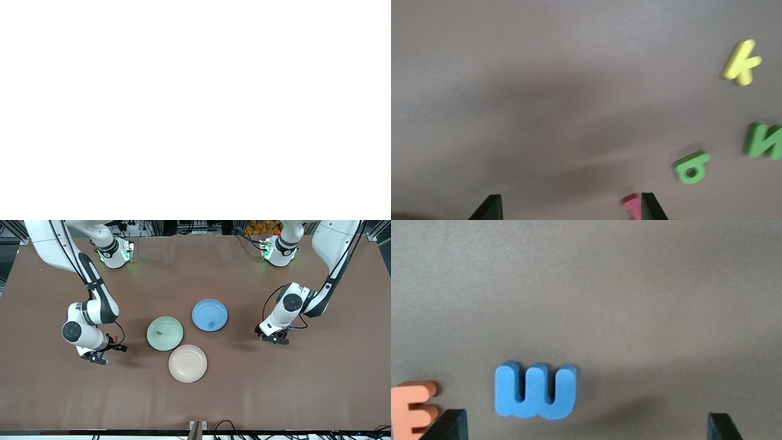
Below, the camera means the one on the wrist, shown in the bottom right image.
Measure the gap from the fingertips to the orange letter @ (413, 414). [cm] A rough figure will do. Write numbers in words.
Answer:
nine centimetres
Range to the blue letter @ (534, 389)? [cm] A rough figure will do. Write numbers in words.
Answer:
nineteen centimetres
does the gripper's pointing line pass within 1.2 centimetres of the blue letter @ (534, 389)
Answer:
no
